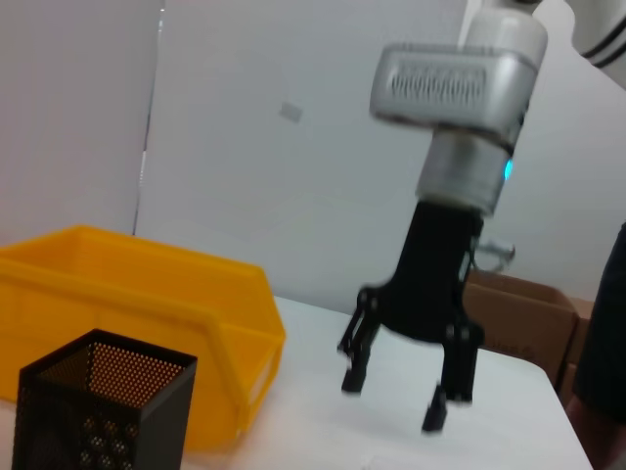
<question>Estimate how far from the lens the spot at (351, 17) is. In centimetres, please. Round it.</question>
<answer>78</answer>
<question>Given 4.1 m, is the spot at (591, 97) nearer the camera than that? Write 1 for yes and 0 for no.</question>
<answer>1</answer>
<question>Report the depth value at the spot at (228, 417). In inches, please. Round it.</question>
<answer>17</answer>
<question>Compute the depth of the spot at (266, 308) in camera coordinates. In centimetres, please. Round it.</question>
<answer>54</answer>
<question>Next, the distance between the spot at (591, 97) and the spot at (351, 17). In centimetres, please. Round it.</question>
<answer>214</answer>
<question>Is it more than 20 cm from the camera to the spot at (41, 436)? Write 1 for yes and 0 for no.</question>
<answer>1</answer>
